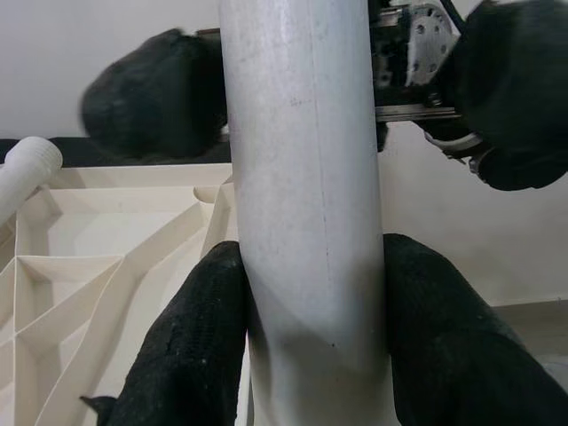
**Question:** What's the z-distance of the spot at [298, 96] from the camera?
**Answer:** 0.070 metres.

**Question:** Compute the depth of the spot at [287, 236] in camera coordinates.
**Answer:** 0.074 metres.

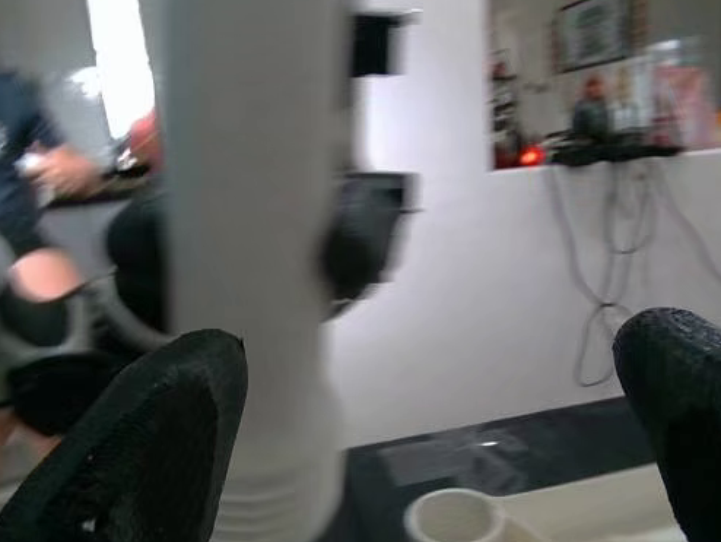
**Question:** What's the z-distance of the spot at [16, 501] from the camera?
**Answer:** 0.064 metres.

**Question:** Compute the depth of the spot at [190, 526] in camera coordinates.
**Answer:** 0.078 metres.

